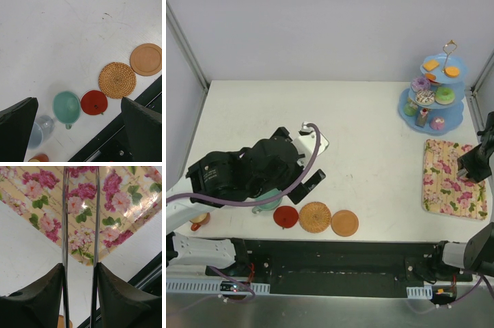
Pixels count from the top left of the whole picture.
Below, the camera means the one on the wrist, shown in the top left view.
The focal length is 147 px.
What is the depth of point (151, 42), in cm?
40.2
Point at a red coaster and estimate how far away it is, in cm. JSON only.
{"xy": [94, 102], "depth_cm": 45.3}
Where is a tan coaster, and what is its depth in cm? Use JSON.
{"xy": [148, 59], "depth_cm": 40.1}
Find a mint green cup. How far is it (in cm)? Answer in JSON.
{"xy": [67, 106], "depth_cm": 47.2}
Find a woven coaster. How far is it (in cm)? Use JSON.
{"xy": [116, 80], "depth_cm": 42.7}
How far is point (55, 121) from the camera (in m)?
0.50
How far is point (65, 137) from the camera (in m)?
0.49
